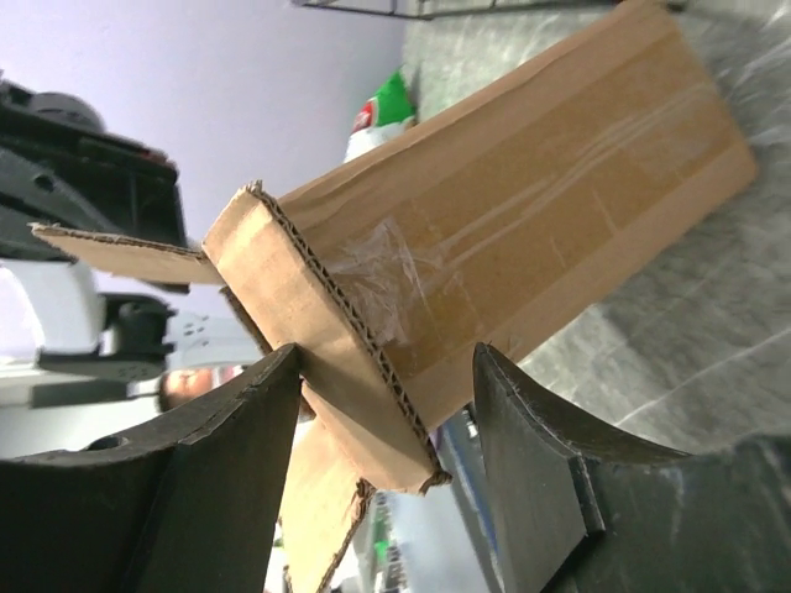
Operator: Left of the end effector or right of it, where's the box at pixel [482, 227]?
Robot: right
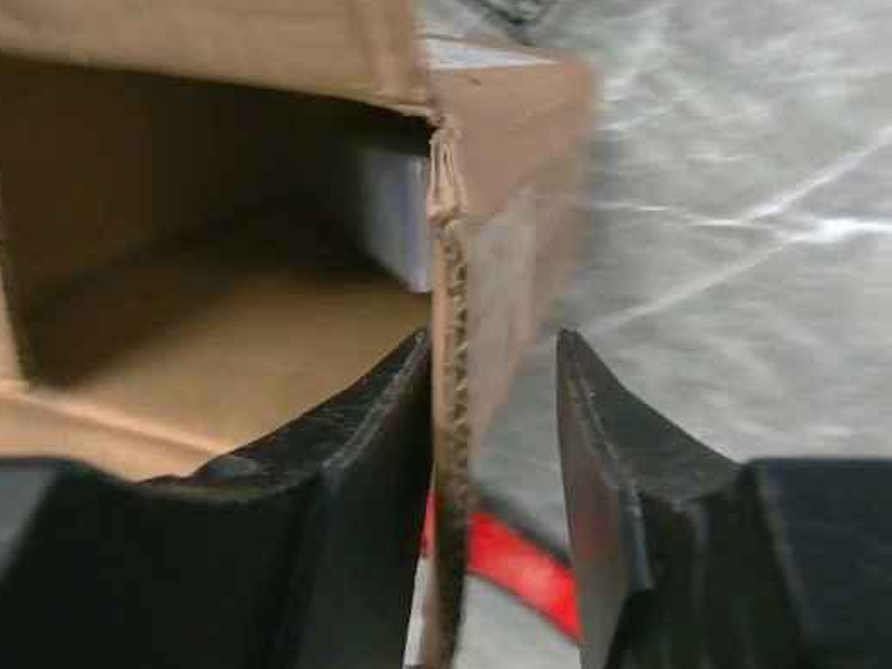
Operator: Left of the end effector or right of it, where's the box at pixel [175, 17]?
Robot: left
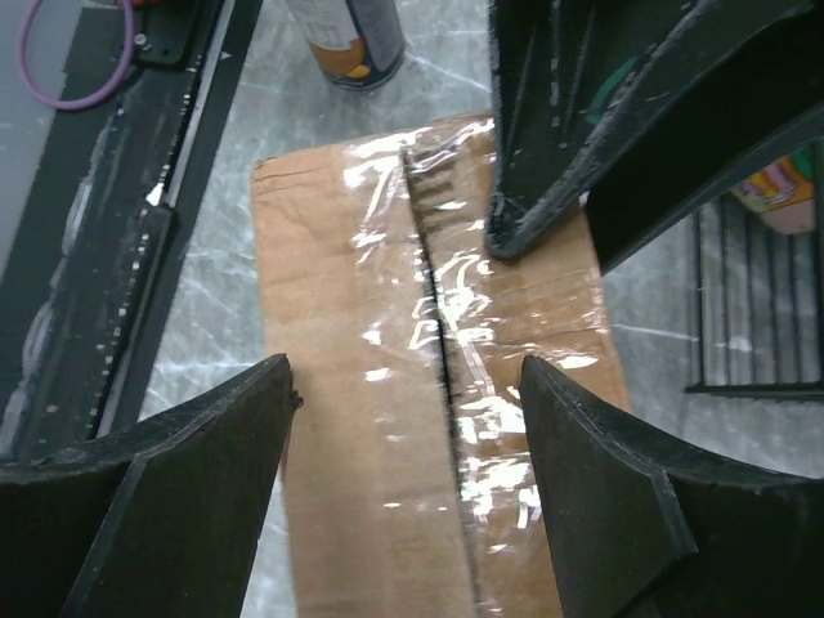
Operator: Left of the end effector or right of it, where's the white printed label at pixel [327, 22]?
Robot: left
